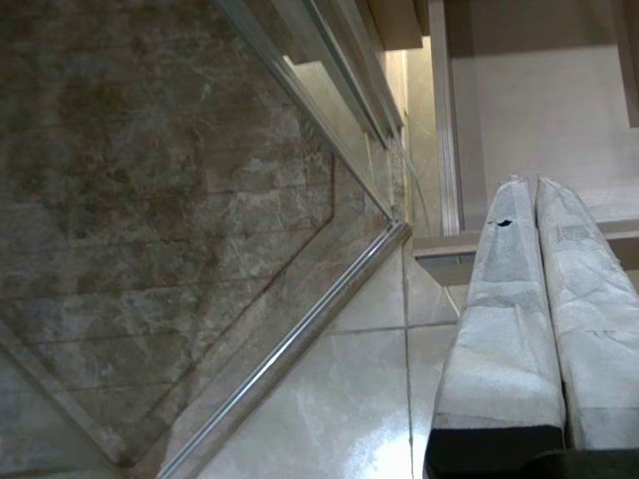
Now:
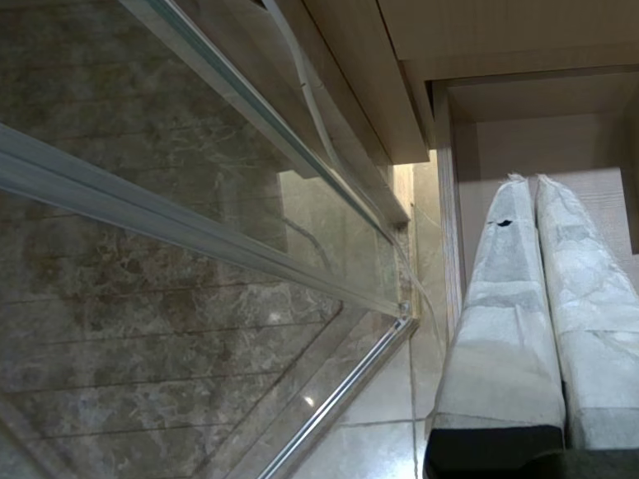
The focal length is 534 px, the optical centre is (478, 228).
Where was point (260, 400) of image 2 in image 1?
[248, 306]
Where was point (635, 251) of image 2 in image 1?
[632, 124]
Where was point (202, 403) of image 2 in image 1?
[188, 309]
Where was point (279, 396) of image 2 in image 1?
[267, 302]
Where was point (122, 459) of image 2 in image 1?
[105, 365]
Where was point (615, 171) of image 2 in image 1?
[612, 47]
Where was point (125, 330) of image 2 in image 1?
[110, 237]
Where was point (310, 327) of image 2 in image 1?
[300, 234]
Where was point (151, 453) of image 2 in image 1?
[135, 359]
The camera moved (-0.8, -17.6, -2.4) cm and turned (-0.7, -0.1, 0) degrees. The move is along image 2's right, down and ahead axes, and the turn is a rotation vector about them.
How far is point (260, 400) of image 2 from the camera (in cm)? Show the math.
Match in image 1: (248, 306)
Lens distortion: small
Corrected for the turn = (248, 306) rotated by (0.7, 0.1, 0) degrees = (249, 299)
Parallax in y = 299 - 400 = -101 px
Pixels from centre = 299 - 228 = 71 px
Depth = (focal length * move down - pixels from centre * move ahead) / parallax = (534 * (-17.6) - 71 * (-2.4)) / (-101) = (-9398.4 - (-170.4)) / (-101) = -9228 / (-101) = 91.4 cm
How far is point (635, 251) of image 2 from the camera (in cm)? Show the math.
Match in image 1: (632, 124)
Lens distortion: small
Corrected for the turn = (632, 124) rotated by (0.7, 0.1, 0) degrees = (633, 117)
Parallax in y = 117 - 251 = -134 px
Pixels from centre = 117 - 228 = -111 px
Depth = (focal length * move down - pixels from centre * move ahead) / parallax = (534 * (-17.6) - (-111) * (-2.4)) / (-134) = (-9398.4 - 266.4) / (-134) = -9664.8 / (-134) = 72.1 cm
